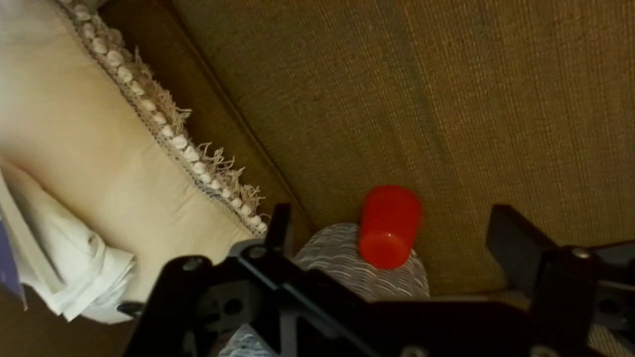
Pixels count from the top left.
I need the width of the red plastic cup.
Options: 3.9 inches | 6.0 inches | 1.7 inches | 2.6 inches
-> 2.6 inches
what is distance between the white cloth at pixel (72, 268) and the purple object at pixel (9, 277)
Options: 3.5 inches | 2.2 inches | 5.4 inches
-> 2.2 inches
